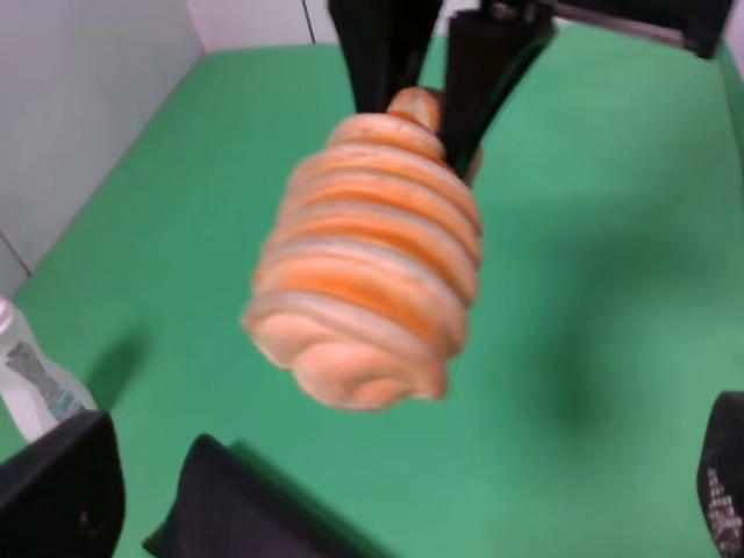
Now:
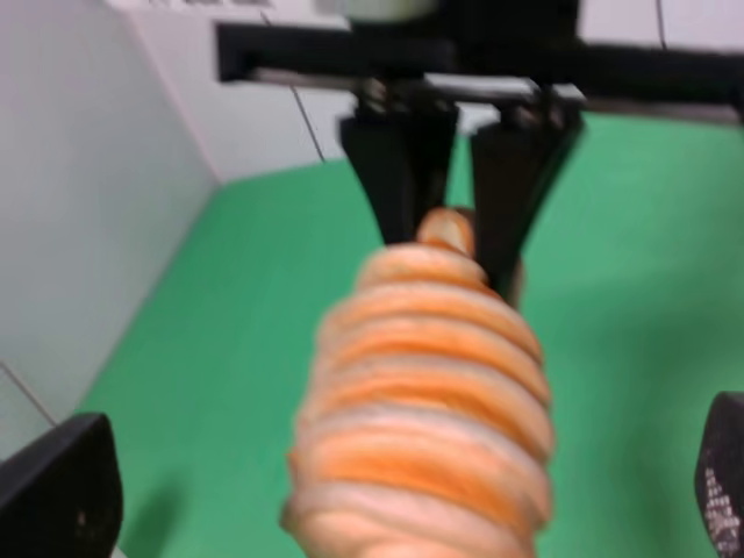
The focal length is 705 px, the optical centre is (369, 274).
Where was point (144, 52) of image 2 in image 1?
out of view
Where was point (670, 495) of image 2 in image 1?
[609, 419]
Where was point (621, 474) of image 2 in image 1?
[569, 397]
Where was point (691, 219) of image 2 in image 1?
[677, 181]
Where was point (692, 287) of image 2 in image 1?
[665, 243]
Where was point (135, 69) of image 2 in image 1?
out of view
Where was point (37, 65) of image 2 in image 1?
out of view
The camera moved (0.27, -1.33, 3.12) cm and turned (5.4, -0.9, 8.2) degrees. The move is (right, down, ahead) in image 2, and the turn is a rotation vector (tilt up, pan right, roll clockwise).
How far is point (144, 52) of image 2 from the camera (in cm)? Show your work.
In image 1: out of view, so can't triangulate
Depth ≈ 80.1 cm
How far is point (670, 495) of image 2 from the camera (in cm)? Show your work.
In image 1: (609, 419)
Lens distortion: small
With the camera's turn undone = (609, 419) rotated by (-5.4, 0.9, -8.2) degrees = (650, 453)
Parallax in y = 453 - 495 = -42 px
Pixels from centre = 453 - 274 = 179 px
Depth = (focal length · move down - pixels from centre · move ahead) / parallax = (705 · (-1.33) - 179 · 3.12) / (-42) = (-937.65 - 558.48) / (-42) = -1496.13 / (-42) = 35.6 cm
